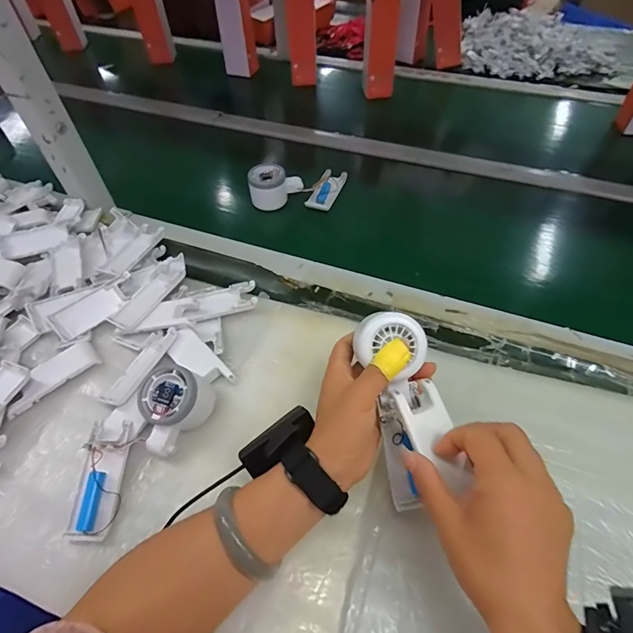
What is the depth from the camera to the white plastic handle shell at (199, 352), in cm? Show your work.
Edges: (181, 328), (232, 381)
Actual size across the view ≈ 8.4 cm
Size in pixels = √((232 - 181)² + (381 - 328)²) = 74 px
Focal length ≈ 400 px
Distance = focal length · actual size / size in pixels = 400 · 8.4 / 74 = 45.4 cm
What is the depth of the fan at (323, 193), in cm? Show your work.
Edges: (247, 183), (345, 183)
Actual size across the view ≈ 16.1 cm
Size in pixels = 345 - 247 = 98 px
Distance = focal length · actual size / size in pixels = 400 · 16.1 / 98 = 65.7 cm
